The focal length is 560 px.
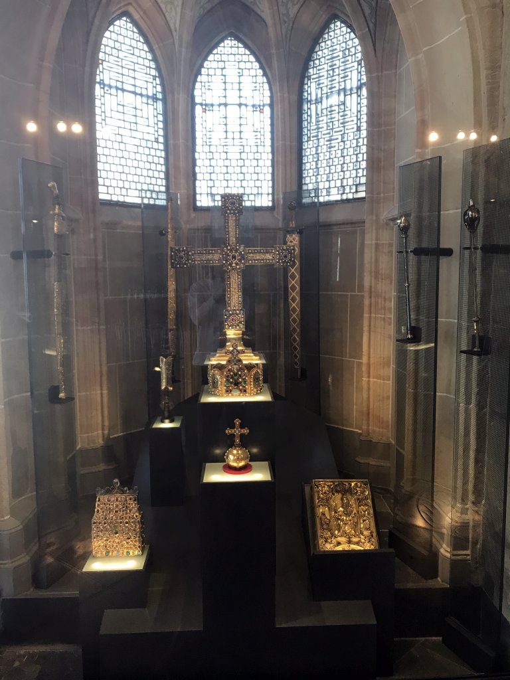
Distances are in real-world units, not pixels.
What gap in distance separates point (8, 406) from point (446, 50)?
11.9 ft

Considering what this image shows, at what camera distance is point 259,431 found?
3611mm

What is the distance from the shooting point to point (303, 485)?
379 centimetres

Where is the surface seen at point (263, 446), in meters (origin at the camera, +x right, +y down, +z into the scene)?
(0.06, 0.69, 3.63)

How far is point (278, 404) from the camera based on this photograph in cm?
512

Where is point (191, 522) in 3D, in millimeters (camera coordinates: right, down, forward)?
(-422, 1214, 3730)

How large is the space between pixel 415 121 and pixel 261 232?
191 cm

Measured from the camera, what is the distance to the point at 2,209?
3.57m

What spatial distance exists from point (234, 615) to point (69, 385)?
1951 millimetres

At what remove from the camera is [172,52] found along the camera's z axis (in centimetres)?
588

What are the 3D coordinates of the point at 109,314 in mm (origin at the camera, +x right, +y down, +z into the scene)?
(-1406, -247, 5406)

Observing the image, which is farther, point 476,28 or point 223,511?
point 476,28

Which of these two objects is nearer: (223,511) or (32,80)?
(223,511)

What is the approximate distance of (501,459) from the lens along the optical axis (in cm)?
300

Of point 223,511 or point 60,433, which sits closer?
point 223,511

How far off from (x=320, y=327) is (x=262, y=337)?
3.01 feet

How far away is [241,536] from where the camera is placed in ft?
9.38

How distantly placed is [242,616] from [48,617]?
1436 mm

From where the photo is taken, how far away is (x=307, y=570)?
3.34 m

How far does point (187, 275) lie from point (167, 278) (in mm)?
200

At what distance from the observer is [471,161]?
3.24m
